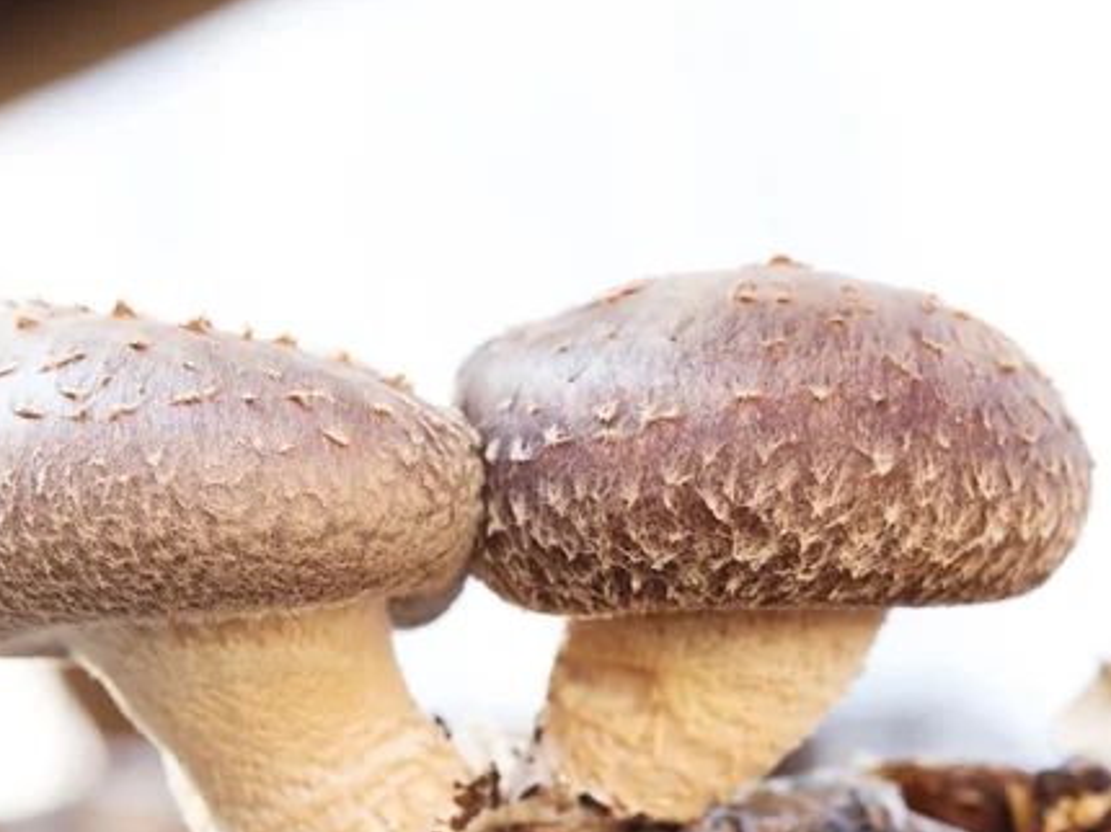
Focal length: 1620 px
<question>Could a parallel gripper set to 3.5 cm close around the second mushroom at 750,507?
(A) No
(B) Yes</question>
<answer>A</answer>
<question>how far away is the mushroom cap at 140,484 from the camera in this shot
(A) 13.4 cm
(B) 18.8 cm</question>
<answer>A</answer>
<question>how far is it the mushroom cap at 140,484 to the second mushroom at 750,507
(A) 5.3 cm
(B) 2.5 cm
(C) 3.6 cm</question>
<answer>A</answer>
